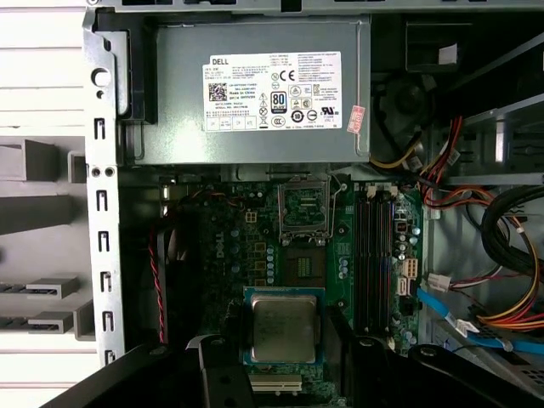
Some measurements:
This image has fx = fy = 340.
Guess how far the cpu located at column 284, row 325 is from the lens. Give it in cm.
Maybe 16.0 centimeters.
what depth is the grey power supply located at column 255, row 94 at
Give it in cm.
18.9 centimeters.
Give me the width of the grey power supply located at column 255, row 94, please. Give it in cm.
Around 7.8 centimeters across.
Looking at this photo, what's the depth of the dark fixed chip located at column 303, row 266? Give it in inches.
Its depth is about 13.3 inches.
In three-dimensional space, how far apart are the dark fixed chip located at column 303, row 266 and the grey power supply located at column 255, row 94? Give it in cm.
Roughly 19.6 centimeters in a straight line.
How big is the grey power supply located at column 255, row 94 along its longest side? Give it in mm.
Best guess, 119 millimeters.
